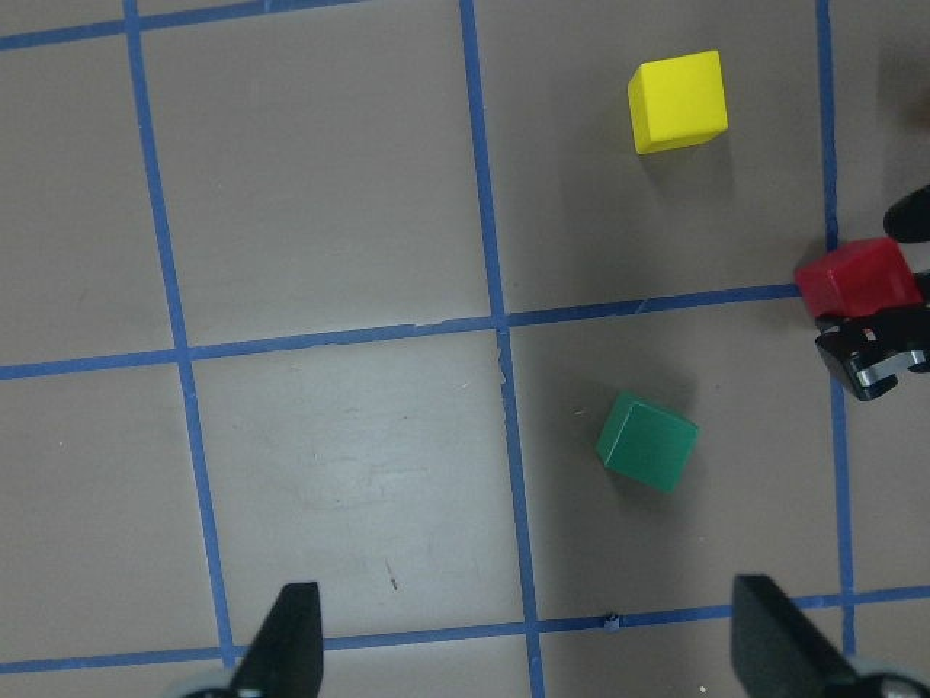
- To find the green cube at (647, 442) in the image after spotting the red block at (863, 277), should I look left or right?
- left
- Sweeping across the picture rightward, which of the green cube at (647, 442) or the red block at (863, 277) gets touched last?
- the red block
